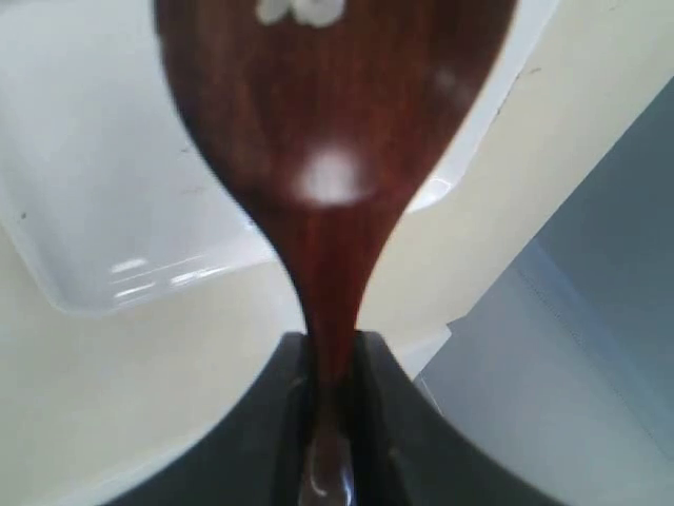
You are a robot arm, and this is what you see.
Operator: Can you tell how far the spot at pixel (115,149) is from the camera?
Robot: About 21.0 cm.
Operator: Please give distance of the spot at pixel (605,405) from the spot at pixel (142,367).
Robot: My estimate is 78.6 cm.
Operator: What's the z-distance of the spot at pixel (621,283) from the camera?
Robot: 80.3 cm, roughly.
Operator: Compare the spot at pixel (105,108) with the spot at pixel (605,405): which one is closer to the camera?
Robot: The spot at pixel (105,108), it seems.
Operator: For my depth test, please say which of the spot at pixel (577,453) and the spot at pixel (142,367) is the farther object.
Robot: The spot at pixel (577,453) is the farther one.
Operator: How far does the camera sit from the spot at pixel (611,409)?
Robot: It's roughly 86.3 cm from the lens.
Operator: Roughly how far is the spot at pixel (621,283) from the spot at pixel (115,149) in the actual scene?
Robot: Just about 80.2 cm.
